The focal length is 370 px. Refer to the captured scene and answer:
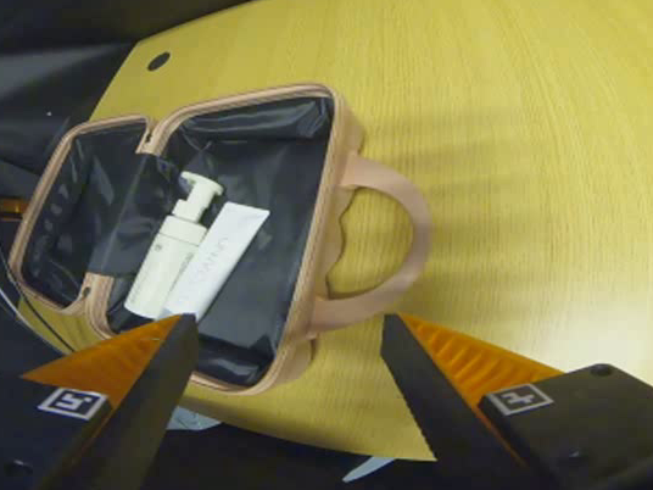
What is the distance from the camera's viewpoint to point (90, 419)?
0.062 metres

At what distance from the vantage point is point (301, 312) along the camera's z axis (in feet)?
0.824

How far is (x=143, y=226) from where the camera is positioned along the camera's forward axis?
342 mm

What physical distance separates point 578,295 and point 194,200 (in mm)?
365

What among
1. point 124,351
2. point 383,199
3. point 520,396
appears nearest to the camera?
point 520,396

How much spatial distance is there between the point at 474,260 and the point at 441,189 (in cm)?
7.3

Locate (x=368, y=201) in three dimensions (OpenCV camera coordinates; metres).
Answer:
(0.038, -0.043, 0.325)

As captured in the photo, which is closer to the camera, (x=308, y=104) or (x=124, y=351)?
(x=124, y=351)

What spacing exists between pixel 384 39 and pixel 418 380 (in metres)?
0.417

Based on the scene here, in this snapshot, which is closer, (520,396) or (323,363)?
(520,396)

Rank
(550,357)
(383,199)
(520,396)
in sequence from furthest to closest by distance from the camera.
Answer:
(383,199) → (550,357) → (520,396)

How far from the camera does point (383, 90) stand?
0.353 meters

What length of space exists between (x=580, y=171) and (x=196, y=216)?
36.6cm

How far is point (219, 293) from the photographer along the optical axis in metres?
0.332

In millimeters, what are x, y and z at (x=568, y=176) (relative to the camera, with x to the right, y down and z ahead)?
(209, -56, 252)

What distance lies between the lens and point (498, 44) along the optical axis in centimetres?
30.3

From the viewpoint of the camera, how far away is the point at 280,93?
0.313 m

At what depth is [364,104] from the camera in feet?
1.173

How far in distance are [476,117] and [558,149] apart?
8.6cm

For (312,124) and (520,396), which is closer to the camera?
(520,396)

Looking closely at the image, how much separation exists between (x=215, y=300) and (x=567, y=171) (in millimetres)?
344

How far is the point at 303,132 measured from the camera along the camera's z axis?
33.2 centimetres

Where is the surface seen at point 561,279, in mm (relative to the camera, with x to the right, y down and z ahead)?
(187, 37, 241)
